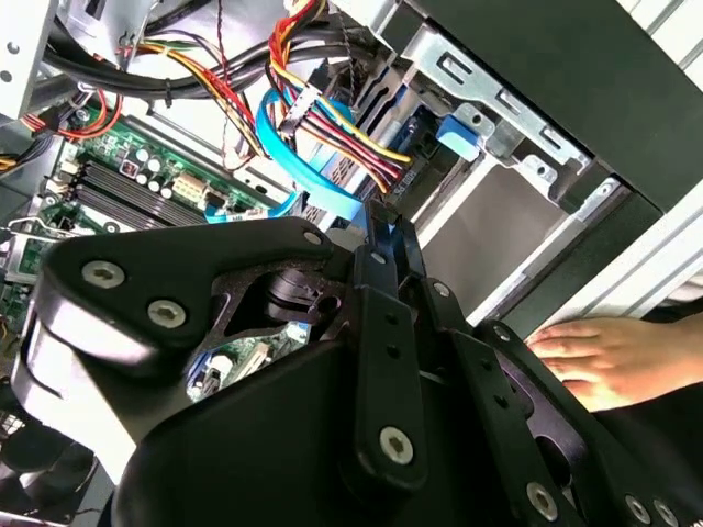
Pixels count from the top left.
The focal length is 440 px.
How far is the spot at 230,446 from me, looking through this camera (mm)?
61 millimeters, roughly.
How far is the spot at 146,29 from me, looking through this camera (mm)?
270 millimeters, roughly.
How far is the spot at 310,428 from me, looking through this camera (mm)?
69 millimeters, roughly.
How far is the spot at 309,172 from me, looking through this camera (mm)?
154 millimeters, roughly.
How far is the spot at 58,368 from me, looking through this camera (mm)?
71 millimeters, roughly.
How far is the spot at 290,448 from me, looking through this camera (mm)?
65 millimeters, roughly.
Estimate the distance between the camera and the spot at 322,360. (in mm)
I'd say 84 millimeters.
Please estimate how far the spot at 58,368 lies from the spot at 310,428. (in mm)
42 millimeters
